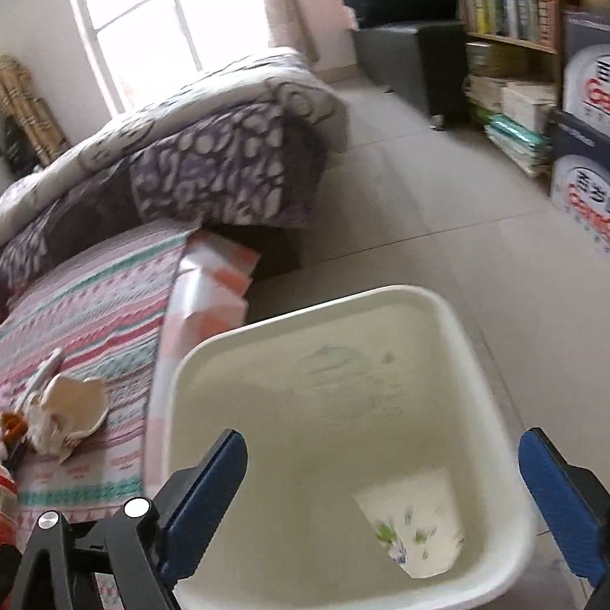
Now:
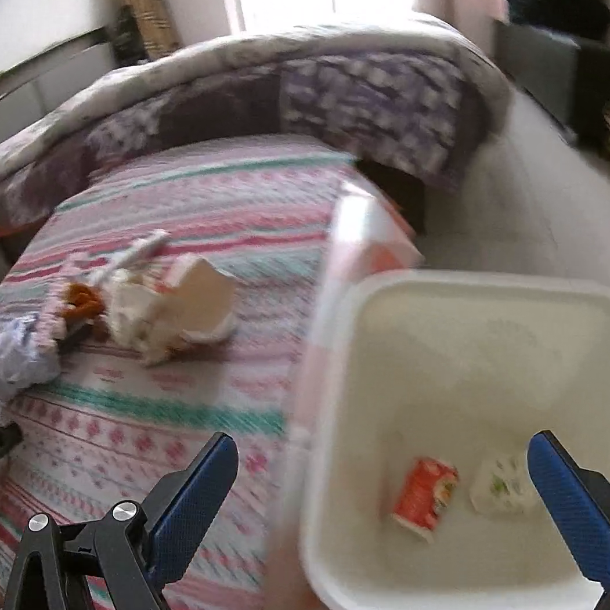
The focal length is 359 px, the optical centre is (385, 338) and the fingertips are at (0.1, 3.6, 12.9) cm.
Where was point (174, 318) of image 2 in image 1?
[62, 425]
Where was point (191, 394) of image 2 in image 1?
[90, 477]
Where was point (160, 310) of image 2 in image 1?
[51, 422]
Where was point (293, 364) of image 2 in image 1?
[142, 438]
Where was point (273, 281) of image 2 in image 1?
[127, 373]
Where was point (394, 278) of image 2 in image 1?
[206, 343]
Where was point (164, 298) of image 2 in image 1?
[48, 414]
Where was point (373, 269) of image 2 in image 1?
[198, 339]
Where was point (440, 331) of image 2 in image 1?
[269, 372]
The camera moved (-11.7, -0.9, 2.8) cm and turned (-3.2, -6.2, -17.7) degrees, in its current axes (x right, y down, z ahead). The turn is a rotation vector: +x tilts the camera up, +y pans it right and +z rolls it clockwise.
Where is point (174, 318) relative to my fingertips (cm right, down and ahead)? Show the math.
In image 1: (62, 425)
Lens distortion: too large to triangulate
Depth by eye: about 19.8 cm
Right of the camera: about -13.3 cm
Down from the camera: about -1.2 cm
From the fingertips = (right, down, depth) - fingertips = (-13.3, -1.2, 19.8) - (0.1, 3.6, 12.9) = (-13.4, -4.8, 6.9) cm
Between the fingers? no
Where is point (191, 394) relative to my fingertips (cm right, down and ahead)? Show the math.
In image 1: (90, 477)
Lens distortion: too large to triangulate
Depth by eye: about 20.8 cm
Right of the camera: about -12.7 cm
Down from the camera: about 3.7 cm
From the fingertips = (right, down, depth) - fingertips = (-12.7, 3.7, 20.8) - (0.1, 3.6, 12.9) = (-12.8, 0.1, 7.9) cm
Between the fingers? no
